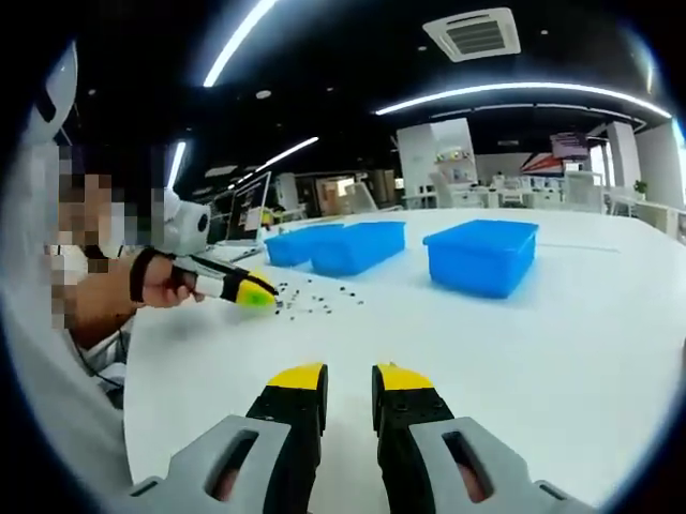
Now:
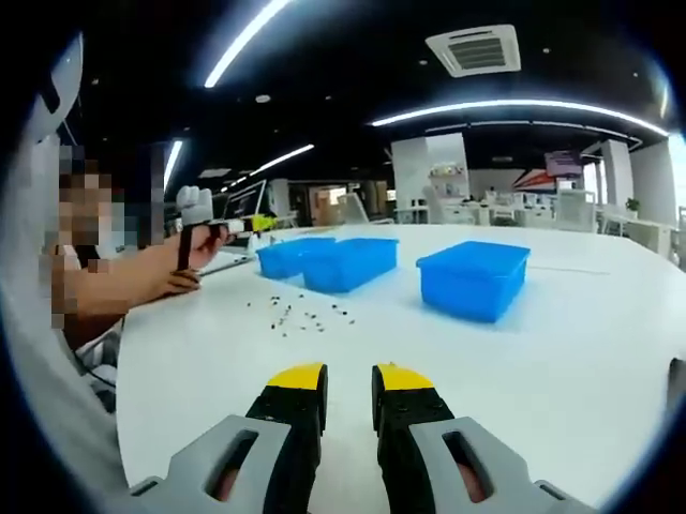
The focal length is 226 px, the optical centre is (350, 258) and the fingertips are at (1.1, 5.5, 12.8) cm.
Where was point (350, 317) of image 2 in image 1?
[358, 298]
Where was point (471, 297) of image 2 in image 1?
[479, 272]
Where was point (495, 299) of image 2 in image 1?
[505, 275]
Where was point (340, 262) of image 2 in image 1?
[348, 247]
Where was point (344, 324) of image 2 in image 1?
[352, 305]
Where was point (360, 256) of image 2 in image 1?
[368, 240]
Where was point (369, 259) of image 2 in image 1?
[377, 242]
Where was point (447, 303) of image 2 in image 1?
[456, 281]
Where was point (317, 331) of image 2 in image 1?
[325, 313]
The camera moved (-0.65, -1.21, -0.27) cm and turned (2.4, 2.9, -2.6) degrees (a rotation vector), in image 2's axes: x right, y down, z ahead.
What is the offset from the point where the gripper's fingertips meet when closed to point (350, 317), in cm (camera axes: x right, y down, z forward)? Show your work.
Same point in image 1: (358, 298)
Lens distortion: small
Without the rotation = (358, 298) rotated by (-2.4, -2.9, 2.6) degrees = (345, 308)
Shift in y = 308 - 317 = -9 px, too small to triangulate
Depth by eye ≈ 26.7 cm
Right of the camera ≈ 0.0 cm
Down from the camera ≈ 7.2 cm
From the fingertips = (right, down, depth) - fingertips = (0.0, 7.2, 26.7) - (1.1, 5.5, 12.8) = (-1.1, 1.7, 13.9) cm
Between the fingers? no
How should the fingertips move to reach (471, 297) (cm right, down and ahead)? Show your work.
Same point in image 1: (479, 272)
Lens distortion: too large to triangulate
Depth by eye ≈ 21.9 cm
Right of the camera ≈ 13.2 cm
Down from the camera ≈ 4.2 cm
From the fingertips = (right, down, depth) - fingertips = (13.2, 4.2, 21.9) - (1.1, 5.5, 12.8) = (12.1, -1.3, 9.1) cm
Between the fingers? no
